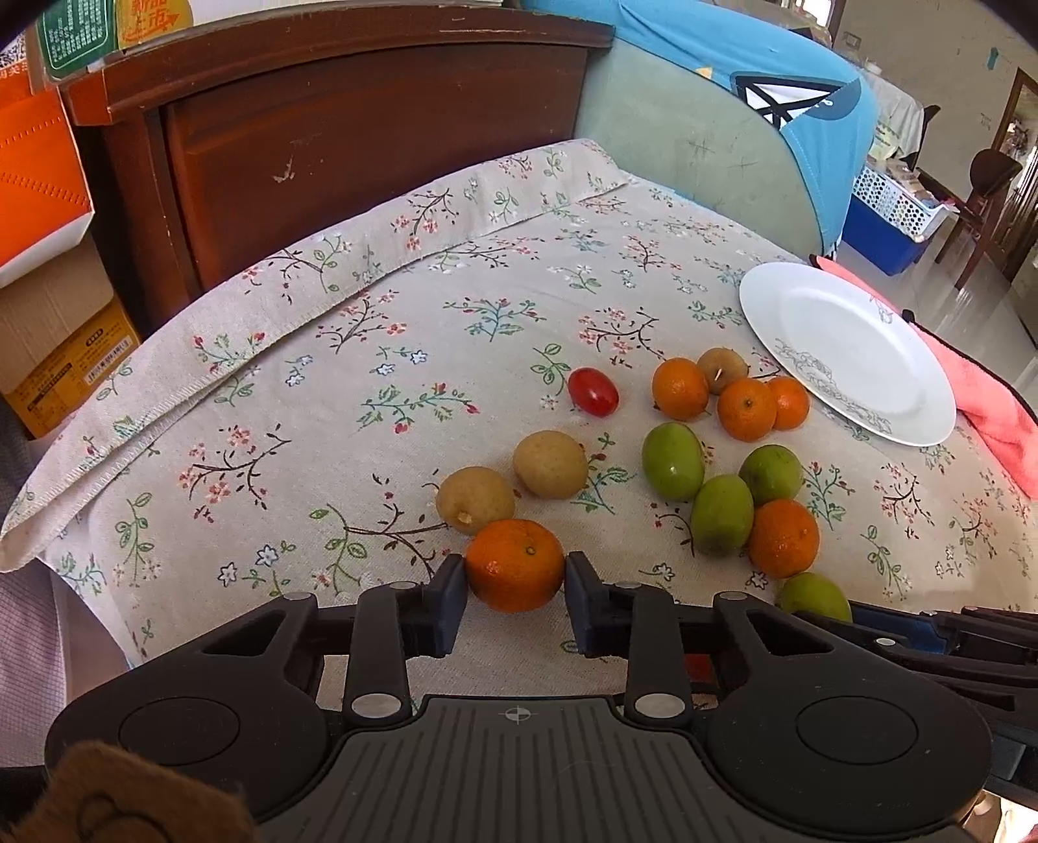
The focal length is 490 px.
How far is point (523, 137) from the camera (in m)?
0.404
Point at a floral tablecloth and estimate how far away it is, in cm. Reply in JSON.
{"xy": [389, 363], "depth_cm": 24.7}
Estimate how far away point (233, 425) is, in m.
0.207
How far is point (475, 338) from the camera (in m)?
0.263
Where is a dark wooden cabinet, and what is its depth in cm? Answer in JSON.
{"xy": [363, 130], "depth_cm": 25.3}
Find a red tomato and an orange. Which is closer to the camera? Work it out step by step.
Red tomato: pixel (593, 390), depth ≈ 23.2 cm
Orange: pixel (515, 561), depth ≈ 14.2 cm
Compare the depths: 14.2 < 23.2
Closer to the camera: orange
